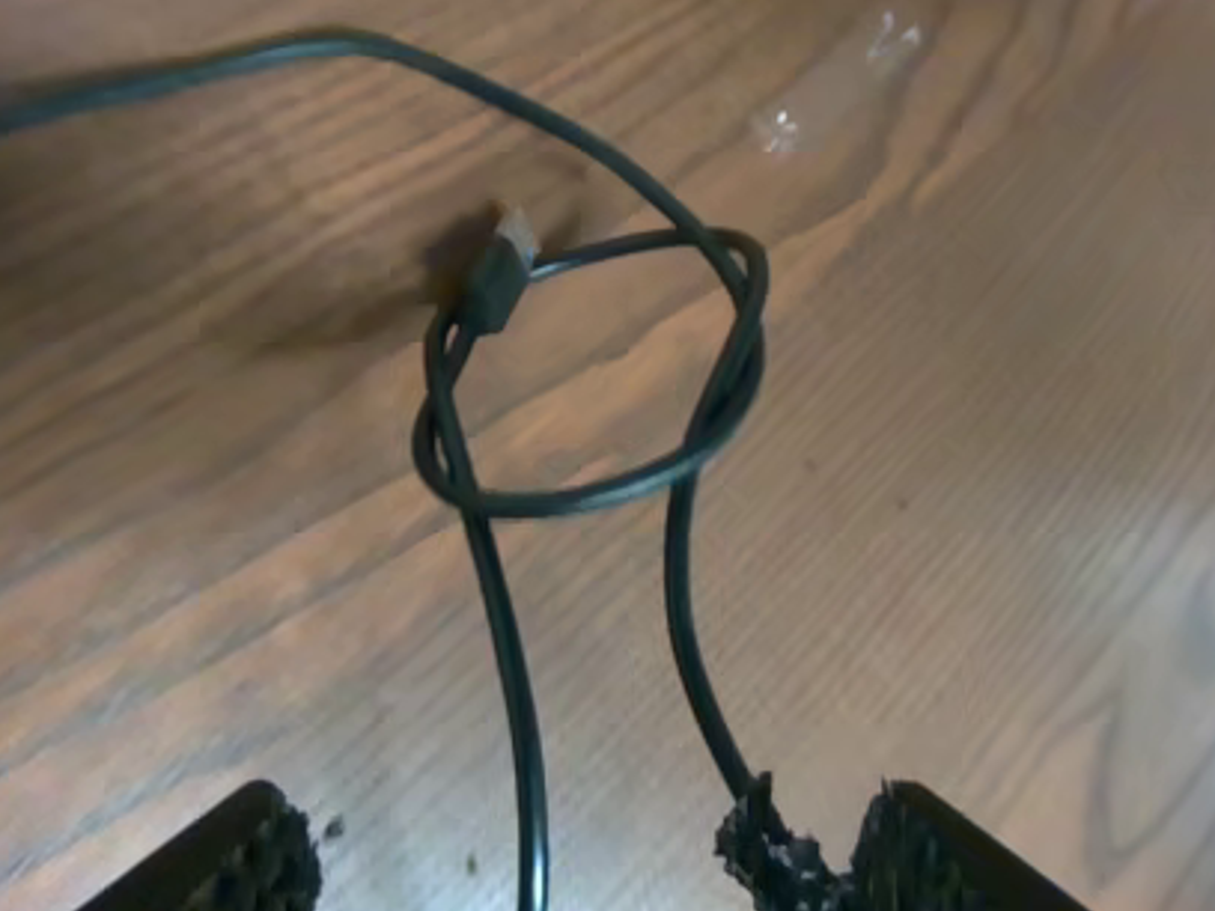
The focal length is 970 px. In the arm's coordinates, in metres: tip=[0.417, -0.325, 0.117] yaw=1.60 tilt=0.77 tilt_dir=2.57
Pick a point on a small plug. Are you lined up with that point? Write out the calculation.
Small plug: at (498, 278)
Going straight down, the gripper lands at: (300, 739)
Error right in the image ≈ 0.034 m
Error up in the image ≈ 0.101 m
Image right, in the arm's axes = (cos(yaw), sin(yaw)) = (cos(1.60), sin(1.60)) = (-0.029, 1.000)
Image up, in the arm's axes = (-sin(yaw), cos(yaw)) = (-1.000, -0.029)
Move = error right × image right + error up × image up = 0.034 × (-0.029, 1.000) + 0.101 × (-1.000, -0.029) = (-0.102, 0.031) m
Target = tip + move = (0.417, -0.325) + (-0.102, 0.031) = (0.315, -0.294) m
Length of the move = √((-0.102)² + 0.031²) = 0.107 m
Lined up (within 0.02 m)? 0.107 ≥ 0.02, so no
